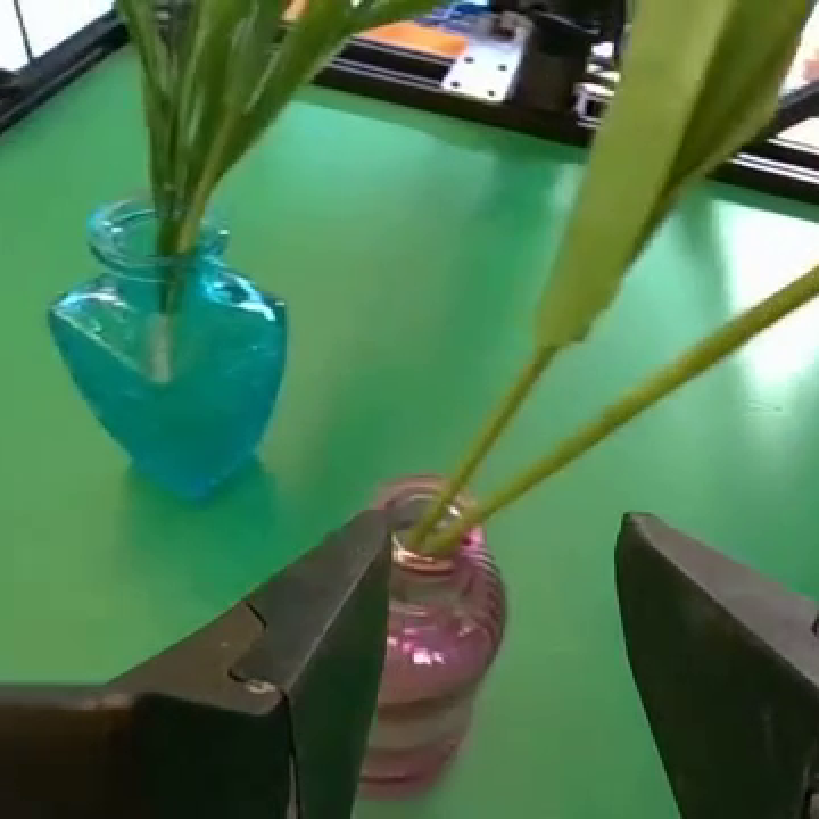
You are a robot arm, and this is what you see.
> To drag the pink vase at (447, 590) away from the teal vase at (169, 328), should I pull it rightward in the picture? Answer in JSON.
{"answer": "yes"}
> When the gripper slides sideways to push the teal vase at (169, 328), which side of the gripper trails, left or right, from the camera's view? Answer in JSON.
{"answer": "right"}
